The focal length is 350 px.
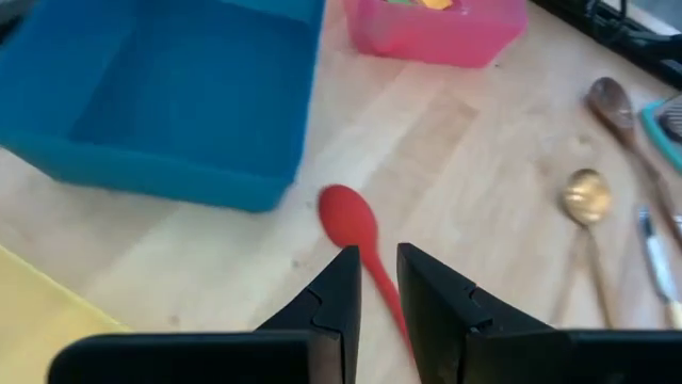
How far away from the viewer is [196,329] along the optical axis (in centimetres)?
21.4

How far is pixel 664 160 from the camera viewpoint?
401 mm

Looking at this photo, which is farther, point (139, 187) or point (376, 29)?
point (376, 29)

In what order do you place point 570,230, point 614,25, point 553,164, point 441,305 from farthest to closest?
point 614,25 > point 553,164 > point 570,230 > point 441,305

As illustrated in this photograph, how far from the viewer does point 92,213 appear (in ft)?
0.76

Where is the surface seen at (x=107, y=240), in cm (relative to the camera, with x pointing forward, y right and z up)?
(22.6, -15.6, -2.9)

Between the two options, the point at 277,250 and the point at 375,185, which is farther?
the point at 375,185

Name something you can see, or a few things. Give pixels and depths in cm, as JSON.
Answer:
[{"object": "red spoon", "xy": [352, 218], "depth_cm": 27.0}]

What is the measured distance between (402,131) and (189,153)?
0.19 meters

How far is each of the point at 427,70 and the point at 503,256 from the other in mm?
215

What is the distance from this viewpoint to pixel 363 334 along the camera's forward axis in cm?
23.6

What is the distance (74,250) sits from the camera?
21.9cm

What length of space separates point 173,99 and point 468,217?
27.2cm

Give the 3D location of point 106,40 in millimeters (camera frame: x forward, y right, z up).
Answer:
(288, -200, 131)

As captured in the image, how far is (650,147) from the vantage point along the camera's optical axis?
40.7cm

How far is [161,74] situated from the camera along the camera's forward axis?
0.980 ft

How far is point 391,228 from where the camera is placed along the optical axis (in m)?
0.28

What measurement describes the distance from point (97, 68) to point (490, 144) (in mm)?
362
